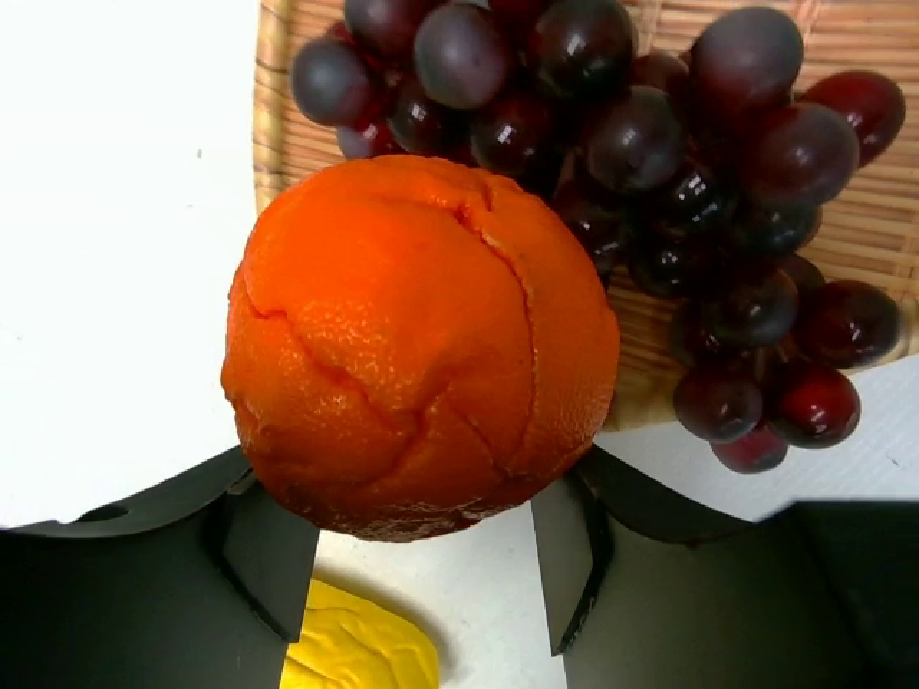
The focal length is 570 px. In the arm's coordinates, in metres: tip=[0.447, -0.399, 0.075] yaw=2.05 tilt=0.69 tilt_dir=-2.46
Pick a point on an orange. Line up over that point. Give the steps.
Orange: at (422, 330)
Going straight down, the gripper lands at: (428, 413)
Gap right in the picture: about 0.013 m
Gap up in the picture: about 0.035 m
Picture right, in the arm's axes = (cos(yaw), sin(yaw)) = (cos(2.05), sin(2.05)) = (-0.461, 0.887)
Picture up, in the arm's axes = (-sin(yaw), cos(yaw)) = (-0.887, -0.461)
Move = gap right * picture right + gap up * picture up = 0.013 * (-0.461, 0.887) + 0.035 * (-0.887, -0.461) = (-0.037, -0.005) m
Goal = tip + move = (0.447, -0.399) + (-0.037, -0.005) = (0.410, -0.404) m
Length of the move = sqrt((-0.037)^2 + (-0.005)^2) = 0.037 m
Lined up already (within 0.02 m)? 0.037 >= 0.02, so no
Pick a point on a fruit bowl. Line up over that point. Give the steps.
Fruit bowl: at (866, 243)
Going straight down, the gripper lands at: (428, 413)
Gap right in the picture: about 0.110 m
Gap up in the picture: about 0.045 m
Picture right, in the arm's axes = (cos(yaw), sin(yaw)) = (cos(2.05), sin(2.05)) = (-0.461, 0.887)
Picture up, in the arm's axes = (-sin(yaw), cos(yaw)) = (-0.887, -0.461)
Move = gap right * picture right + gap up * picture up = 0.110 * (-0.461, 0.887) + 0.045 * (-0.887, -0.461) = (-0.091, 0.077) m
Goal = tip + move = (0.447, -0.399) + (-0.091, 0.077) = (0.356, -0.322) m
Length of the move = sqrt((-0.091)^2 + 0.077^2) = 0.119 m
Lined up already (within 0.02 m)? 0.119 >= 0.02, so no
